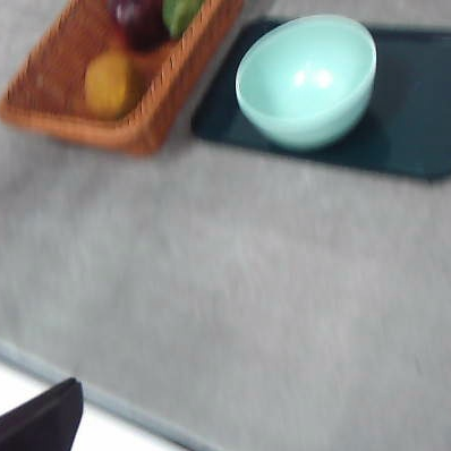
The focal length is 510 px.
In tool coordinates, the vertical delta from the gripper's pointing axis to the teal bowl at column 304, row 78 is 66 mm up.
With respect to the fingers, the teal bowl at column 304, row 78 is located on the right.
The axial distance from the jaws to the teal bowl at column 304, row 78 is 409 mm.
